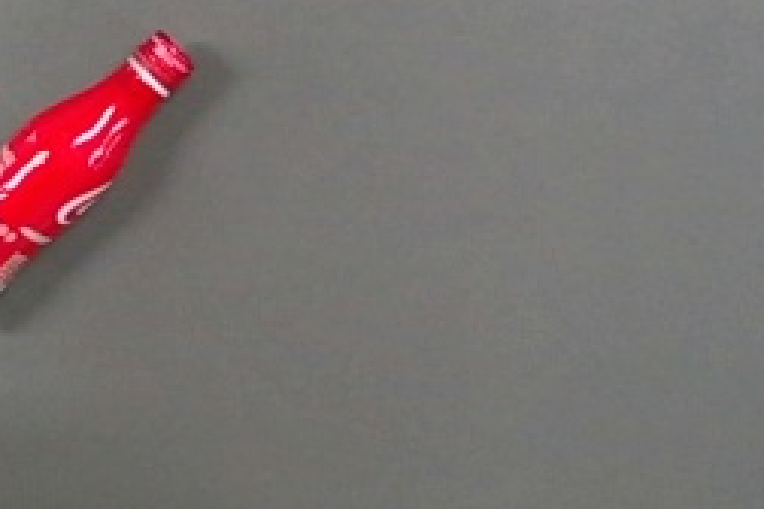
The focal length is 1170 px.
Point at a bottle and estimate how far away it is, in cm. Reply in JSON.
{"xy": [50, 174], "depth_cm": 56.2}
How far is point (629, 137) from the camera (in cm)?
61.5
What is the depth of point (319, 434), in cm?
62.8
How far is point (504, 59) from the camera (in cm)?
61.4
